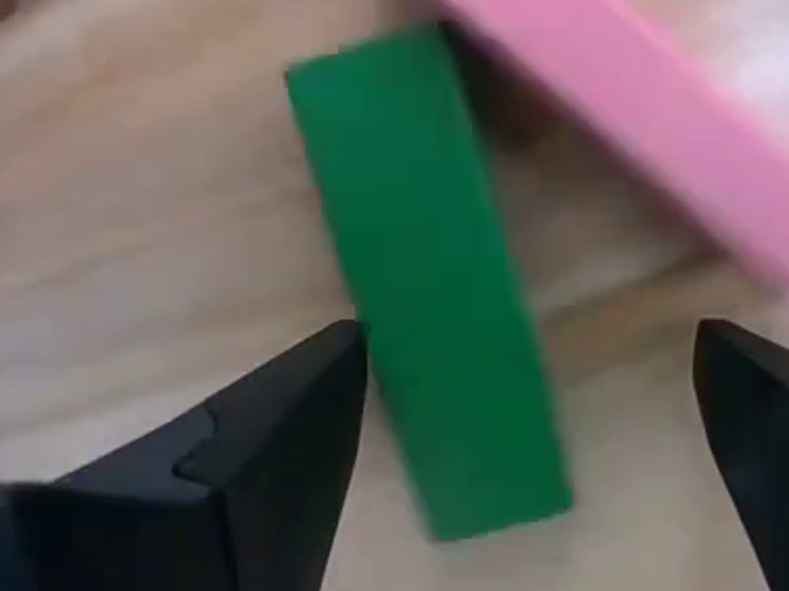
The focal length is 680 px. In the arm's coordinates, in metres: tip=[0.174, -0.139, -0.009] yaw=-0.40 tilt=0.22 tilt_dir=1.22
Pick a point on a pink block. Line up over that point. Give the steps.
Pink block: pixel (598, 63)
Spot straight below the gripper: (538, 353)
Offset right in the image: about 0.006 m
Offset up in the image: about 0.044 m
Image right, in the arm's axes = (cos(yaw), sin(yaw)) = (cos(-0.40), sin(-0.40)) = (0.921, -0.389)
Image up, in the arm's axes = (-sin(yaw), cos(yaw)) = (0.389, 0.921)
Move = offset right * image right + offset up * image up = 0.006 * (0.921, -0.389) + 0.044 * (0.389, 0.921) = (0.023, 0.038) m
New position = tip + move = (0.174, -0.139) + (0.023, 0.038) = (0.197, -0.101) m
Distance to move = sqrt(0.023^2 + 0.038^2) = 0.044 m
Lined up before the move (within 0.02 m)? 0.044 >= 0.02, so no
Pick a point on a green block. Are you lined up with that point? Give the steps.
Green block: pixel (426, 356)
Spot straight below the gripper: (538, 353)
Offset right in the image: about -0.017 m
Offset up in the image: about 0.002 m
Image right, in the arm's axes = (cos(yaw), sin(yaw)) = (cos(-0.40), sin(-0.40)) = (0.921, -0.389)
Image up, in the arm's axes = (-sin(yaw), cos(yaw)) = (0.389, 0.921)
Move = offset right * image right + offset up * image up = -0.017 * (0.921, -0.389) + 0.002 * (0.389, 0.921) = (-0.015, 0.008) m
New position = tip + move = (0.174, -0.139) + (-0.015, 0.008) = (0.159, -0.131) m
Distance to move = sqrt((-0.015)^2 + 0.008^2) = 0.017 m
Lined up (within 0.02 m)? 0.017 < 0.02, so yes
